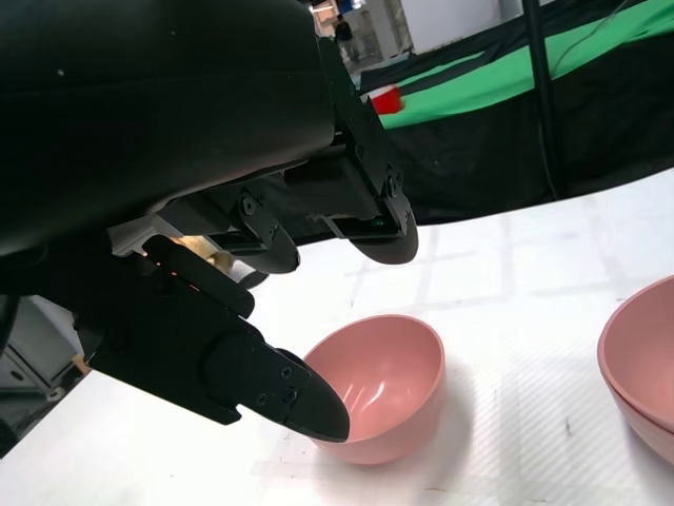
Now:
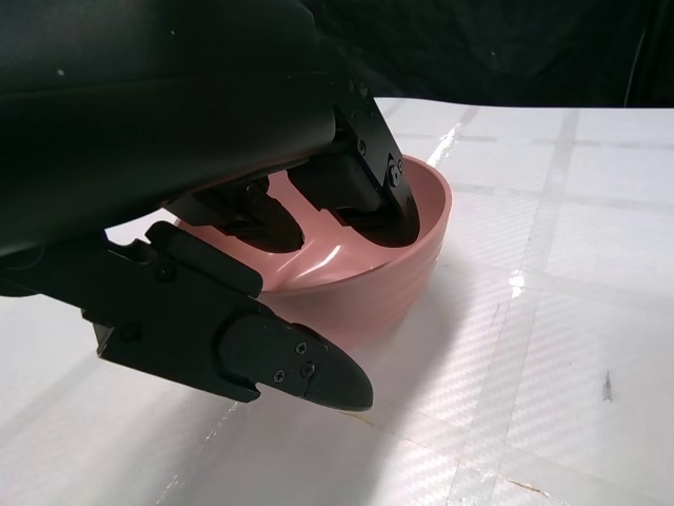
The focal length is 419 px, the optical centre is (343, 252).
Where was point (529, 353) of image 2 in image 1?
[520, 419]
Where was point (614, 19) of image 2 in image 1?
[515, 119]
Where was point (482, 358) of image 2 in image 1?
[495, 430]
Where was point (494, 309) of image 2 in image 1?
[493, 394]
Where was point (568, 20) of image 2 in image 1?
[482, 129]
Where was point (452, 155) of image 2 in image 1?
[433, 275]
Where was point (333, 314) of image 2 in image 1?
[406, 435]
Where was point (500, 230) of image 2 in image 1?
[482, 332]
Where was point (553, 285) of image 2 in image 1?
[524, 366]
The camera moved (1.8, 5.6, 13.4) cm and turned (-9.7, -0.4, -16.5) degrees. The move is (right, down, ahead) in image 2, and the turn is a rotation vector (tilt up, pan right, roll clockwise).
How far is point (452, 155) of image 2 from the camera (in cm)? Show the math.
In image 1: (433, 275)
Lens distortion: small
Corrected for the turn = (433, 275) rotated by (9.7, 0.4, 16.5) degrees = (436, 230)
Shift in y = 230 - 155 = 75 px
Pixels from centre = 230 - 252 = -22 px
Depth = (focal length · move down - pixels from centre · move ahead) / shift = (419 · 5.6 - (-22) · 13.4) / 75 = (2346.4 - (-294.8)) / 75 = 2641.2 / 75 = 35.2 cm
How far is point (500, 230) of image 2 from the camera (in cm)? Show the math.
In image 1: (482, 332)
Lens distortion: small
Corrected for the turn = (482, 332) rotated by (9.7, 0.4, 16.5) degrees = (464, 297)
Shift in y = 297 - 230 = 67 px
Pixels from centre = 297 - 252 = 45 px
Depth = (focal length · move down - pixels from centre · move ahead) / shift = (419 · 5.6 - 45 · 13.4) / 67 = (2346.4 - 603) / 67 = 1743.4 / 67 = 26.0 cm
